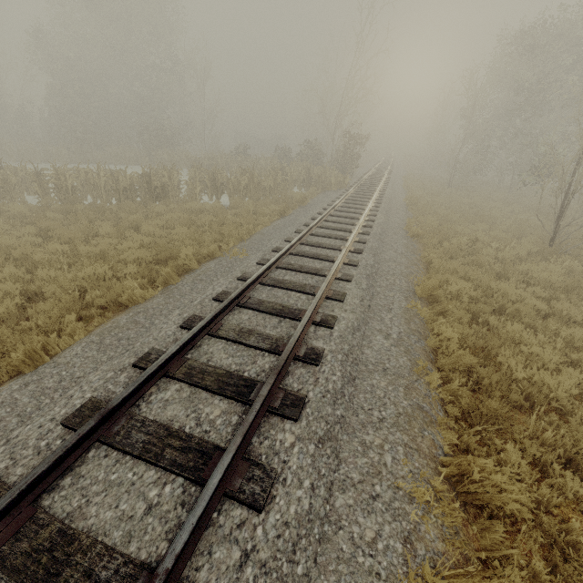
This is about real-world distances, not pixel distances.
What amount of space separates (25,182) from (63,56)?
910 inches

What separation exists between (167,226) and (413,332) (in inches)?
386

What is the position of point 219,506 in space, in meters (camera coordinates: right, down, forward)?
(-0.66, 2.00, 2.70)

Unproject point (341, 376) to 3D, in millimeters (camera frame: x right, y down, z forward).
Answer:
(736, 1263, 4324)

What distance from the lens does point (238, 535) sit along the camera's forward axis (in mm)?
2520

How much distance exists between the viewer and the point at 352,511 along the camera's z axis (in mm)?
2863

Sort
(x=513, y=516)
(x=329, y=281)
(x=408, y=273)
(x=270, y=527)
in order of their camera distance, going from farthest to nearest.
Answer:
(x=408, y=273), (x=329, y=281), (x=513, y=516), (x=270, y=527)

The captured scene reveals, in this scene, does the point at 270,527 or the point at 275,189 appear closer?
the point at 270,527

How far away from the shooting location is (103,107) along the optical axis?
1133 inches

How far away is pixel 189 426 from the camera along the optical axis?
3.41 meters

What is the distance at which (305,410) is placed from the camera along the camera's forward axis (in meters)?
3.71

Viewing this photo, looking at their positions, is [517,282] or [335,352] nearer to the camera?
[335,352]

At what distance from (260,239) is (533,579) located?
915 centimetres

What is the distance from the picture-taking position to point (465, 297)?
282 inches

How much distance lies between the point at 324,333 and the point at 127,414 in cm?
313

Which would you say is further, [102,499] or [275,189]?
[275,189]

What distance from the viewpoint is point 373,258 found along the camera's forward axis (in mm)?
8703

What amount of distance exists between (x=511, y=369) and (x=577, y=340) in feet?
8.61

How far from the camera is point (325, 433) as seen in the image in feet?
11.5

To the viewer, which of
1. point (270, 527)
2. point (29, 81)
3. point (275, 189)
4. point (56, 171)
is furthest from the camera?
point (29, 81)

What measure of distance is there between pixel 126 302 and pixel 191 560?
17.2 feet

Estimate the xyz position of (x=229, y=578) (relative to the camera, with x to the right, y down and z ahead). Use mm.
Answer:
(-487, 2241, 2273)

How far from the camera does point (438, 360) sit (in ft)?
16.8
